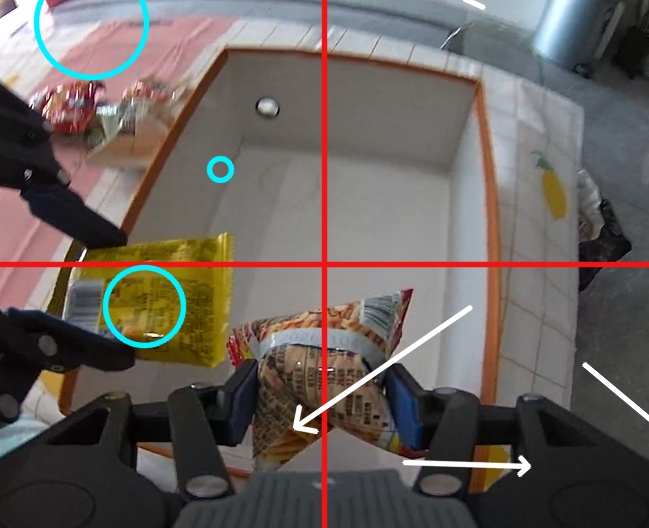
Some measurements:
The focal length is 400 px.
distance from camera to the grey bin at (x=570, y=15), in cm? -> I'd estimate 99.8 centimetres.
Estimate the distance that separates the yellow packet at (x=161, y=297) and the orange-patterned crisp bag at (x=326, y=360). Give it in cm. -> Approximately 8.5 centimetres.
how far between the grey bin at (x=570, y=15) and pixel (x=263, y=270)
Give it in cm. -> Around 144.1 centimetres, point to point.
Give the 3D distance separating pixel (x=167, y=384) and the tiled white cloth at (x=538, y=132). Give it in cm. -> Best guess: 47.9 centimetres.
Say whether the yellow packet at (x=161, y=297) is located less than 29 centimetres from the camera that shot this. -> yes
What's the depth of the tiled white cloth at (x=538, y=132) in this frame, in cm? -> That's 42.1 centimetres.
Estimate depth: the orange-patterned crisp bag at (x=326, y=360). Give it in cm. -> 12.3 centimetres from the camera.
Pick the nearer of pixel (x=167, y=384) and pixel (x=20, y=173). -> Going with pixel (x=20, y=173).
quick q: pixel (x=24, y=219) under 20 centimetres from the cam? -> no
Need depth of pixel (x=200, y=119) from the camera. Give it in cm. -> Roughly 28.4 centimetres from the viewpoint.
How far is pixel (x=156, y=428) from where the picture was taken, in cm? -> Around 8.1 centimetres.
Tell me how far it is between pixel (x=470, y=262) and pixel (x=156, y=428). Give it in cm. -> ~22.1 centimetres
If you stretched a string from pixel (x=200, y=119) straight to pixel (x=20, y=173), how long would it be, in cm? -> About 18.1 centimetres apart.
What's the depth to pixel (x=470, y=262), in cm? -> The depth is 25.1 centimetres.
